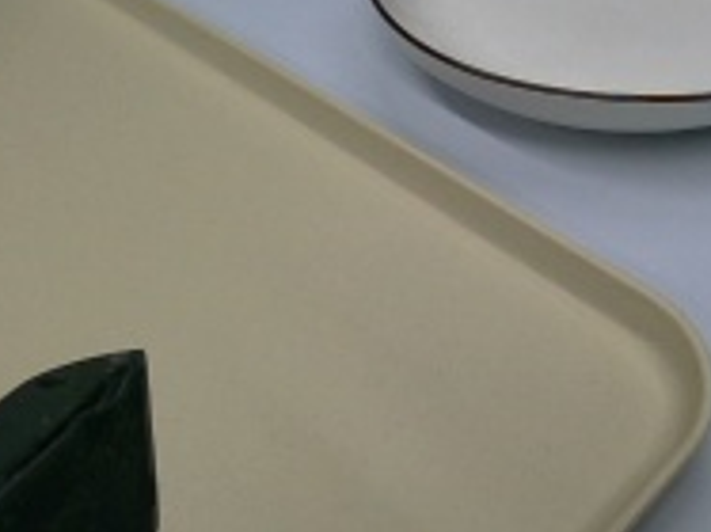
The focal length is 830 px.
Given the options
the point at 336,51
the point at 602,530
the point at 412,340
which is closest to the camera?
the point at 602,530

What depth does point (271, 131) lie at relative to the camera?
281 millimetres

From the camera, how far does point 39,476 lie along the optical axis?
6.9cm

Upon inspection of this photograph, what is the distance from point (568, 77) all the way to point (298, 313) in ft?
0.446

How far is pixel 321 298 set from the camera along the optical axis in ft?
0.747

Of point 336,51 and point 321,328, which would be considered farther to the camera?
point 336,51

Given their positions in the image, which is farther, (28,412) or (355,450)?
(355,450)

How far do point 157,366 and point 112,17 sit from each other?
0.180 meters

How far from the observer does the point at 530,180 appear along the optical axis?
25.8 cm

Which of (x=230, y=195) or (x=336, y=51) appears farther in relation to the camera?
(x=336, y=51)

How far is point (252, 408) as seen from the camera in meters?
0.205

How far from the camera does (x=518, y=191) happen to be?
25.5cm

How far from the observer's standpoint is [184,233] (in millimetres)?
251

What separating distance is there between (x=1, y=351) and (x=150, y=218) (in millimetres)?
57

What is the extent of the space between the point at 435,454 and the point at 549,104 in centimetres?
11.3

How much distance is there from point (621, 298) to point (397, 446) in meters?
0.070

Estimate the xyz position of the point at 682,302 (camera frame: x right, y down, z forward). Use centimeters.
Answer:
(9.0, 1.0, 21.9)

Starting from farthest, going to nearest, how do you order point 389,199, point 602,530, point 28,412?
point 389,199, point 602,530, point 28,412

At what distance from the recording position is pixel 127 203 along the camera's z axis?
0.865 feet

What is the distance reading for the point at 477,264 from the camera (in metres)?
0.230

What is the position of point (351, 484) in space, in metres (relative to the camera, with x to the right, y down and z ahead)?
(-0.001, 0.050, 0.187)

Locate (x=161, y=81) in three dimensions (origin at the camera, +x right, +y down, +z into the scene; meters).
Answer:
(-0.068, -0.065, 0.307)

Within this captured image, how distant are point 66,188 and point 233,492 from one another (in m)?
0.128
